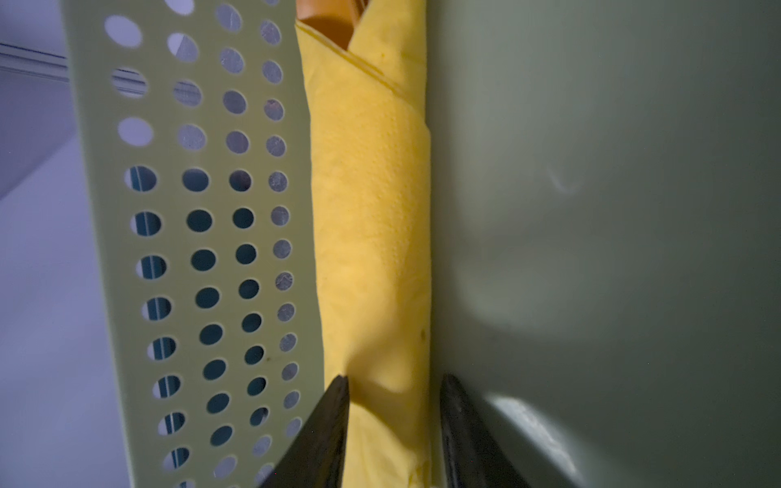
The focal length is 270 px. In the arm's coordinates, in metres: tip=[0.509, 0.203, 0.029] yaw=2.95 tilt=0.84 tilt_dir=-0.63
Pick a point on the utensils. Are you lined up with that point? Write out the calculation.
Utensils: at (323, 20)
Going straight down, the gripper lands at: (391, 391)
Gap right in the image ~ -0.023 m
Gap up in the image ~ 0.116 m
Image right, in the arm's axes = (cos(yaw), sin(yaw)) = (cos(2.95), sin(2.95)) = (-0.982, 0.190)
Image up, in the arm's axes = (-sin(yaw), cos(yaw)) = (-0.190, -0.982)
Move = gap right * image right + gap up * image up = -0.023 * (-0.982, 0.190) + 0.116 * (-0.190, -0.982) = (0.001, -0.118) m
Goal = tip + move = (0.509, 0.203) + (0.001, -0.118) = (0.510, 0.085) m
Distance to move = sqrt(0.001**2 + (-0.118)**2) = 0.118 m
Lined up (within 0.02 m)? 0.118 >= 0.02, so no
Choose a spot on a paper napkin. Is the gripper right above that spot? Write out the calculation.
Paper napkin: at (371, 212)
Going straight down, the gripper lands at: (391, 391)
Gap right in the image ~ 0.000 m
Gap up in the image ~ 0.059 m
Image right, in the arm's axes = (cos(yaw), sin(yaw)) = (cos(2.95), sin(2.95)) = (-0.982, 0.190)
Image up, in the arm's axes = (-sin(yaw), cos(yaw)) = (-0.190, -0.982)
Move = gap right * image right + gap up * image up = 0.000 * (-0.982, 0.190) + 0.059 * (-0.190, -0.982) = (-0.011, -0.058) m
Goal = tip + move = (0.509, 0.203) + (-0.011, -0.058) = (0.498, 0.145) m
Distance to move = sqrt((-0.011)**2 + (-0.058)**2) = 0.059 m
Lined up (within 0.02 m)? 0.059 >= 0.02, so no
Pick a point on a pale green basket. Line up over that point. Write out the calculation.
Pale green basket: at (190, 212)
Going straight down, the gripper lands at: (391, 391)
Gap right in the image ~ -0.070 m
Gap up in the image ~ 0.057 m
Image right, in the arm's axes = (cos(yaw), sin(yaw)) = (cos(2.95), sin(2.95)) = (-0.982, 0.190)
Image up, in the arm's axes = (-sin(yaw), cos(yaw)) = (-0.190, -0.982)
Move = gap right * image right + gap up * image up = -0.070 * (-0.982, 0.190) + 0.057 * (-0.190, -0.982) = (0.058, -0.069) m
Goal = tip + move = (0.509, 0.203) + (0.058, -0.069) = (0.567, 0.134) m
Distance to move = sqrt(0.058**2 + (-0.069)**2) = 0.090 m
Lined up before moving (within 0.02 m)? 0.090 >= 0.02, so no
